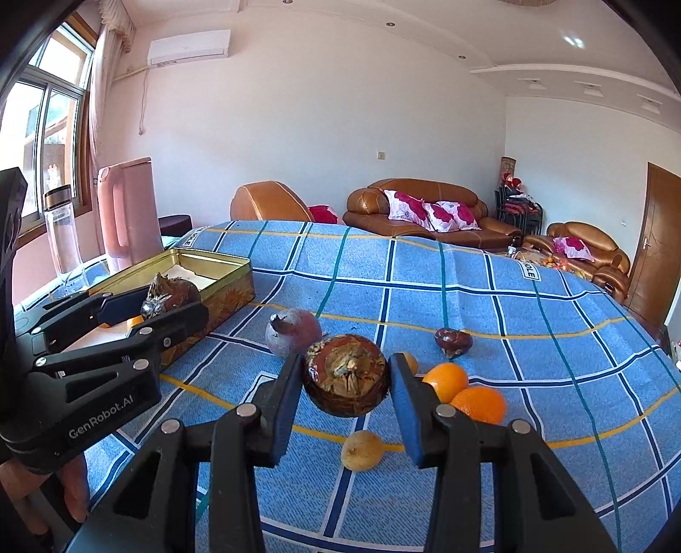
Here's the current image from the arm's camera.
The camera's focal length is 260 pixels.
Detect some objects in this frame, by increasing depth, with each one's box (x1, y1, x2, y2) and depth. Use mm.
orange tangerine: [451, 386, 506, 425], 145 mm
orange tangerine: [423, 362, 468, 403], 179 mm
dark red chestnut: [435, 328, 472, 359], 235 mm
brown leather sofa: [230, 181, 314, 222], 1278 mm
pink floral pillow: [308, 205, 344, 225], 1971 mm
pink floral pillow: [383, 190, 434, 231], 2272 mm
pink floral pillow: [424, 202, 459, 232], 2356 mm
brown leather sofa: [343, 178, 522, 251], 2399 mm
pink floral pillow: [433, 201, 481, 230], 2561 mm

